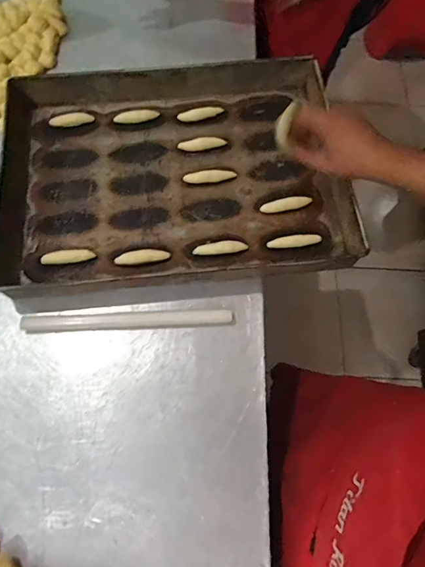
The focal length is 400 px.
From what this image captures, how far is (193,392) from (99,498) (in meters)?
0.163

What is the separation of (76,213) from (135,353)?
0.232 meters

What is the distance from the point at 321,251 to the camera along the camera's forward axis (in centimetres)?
59.5

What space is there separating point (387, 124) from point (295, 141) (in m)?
1.499

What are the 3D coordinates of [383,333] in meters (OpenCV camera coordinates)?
(0.583, 0.168, 1.396)

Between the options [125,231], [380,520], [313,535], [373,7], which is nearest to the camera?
[380,520]

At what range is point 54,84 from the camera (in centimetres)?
62.1

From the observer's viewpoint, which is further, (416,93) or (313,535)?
(416,93)

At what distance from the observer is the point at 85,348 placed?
538 mm

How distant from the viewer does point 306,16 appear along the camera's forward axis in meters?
0.818

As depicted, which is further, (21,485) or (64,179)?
(64,179)

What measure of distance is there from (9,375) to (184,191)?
0.357 meters

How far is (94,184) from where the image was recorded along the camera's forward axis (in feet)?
2.001

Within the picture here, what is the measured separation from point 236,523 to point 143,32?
0.794m

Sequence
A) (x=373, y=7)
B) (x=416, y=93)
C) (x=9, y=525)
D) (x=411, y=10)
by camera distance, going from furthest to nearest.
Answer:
1. (x=416, y=93)
2. (x=411, y=10)
3. (x=373, y=7)
4. (x=9, y=525)

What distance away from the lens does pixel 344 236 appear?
0.589m

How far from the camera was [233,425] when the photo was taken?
51.3 cm

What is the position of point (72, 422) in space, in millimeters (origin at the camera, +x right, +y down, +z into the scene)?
(-176, 174, 504)

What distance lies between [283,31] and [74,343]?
29.85 inches

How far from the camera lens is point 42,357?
528 mm

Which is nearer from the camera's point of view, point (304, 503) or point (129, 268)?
point (304, 503)

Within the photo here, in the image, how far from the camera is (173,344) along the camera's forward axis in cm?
55.0

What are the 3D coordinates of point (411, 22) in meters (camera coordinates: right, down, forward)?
(0.806, -1.057, 1.606)
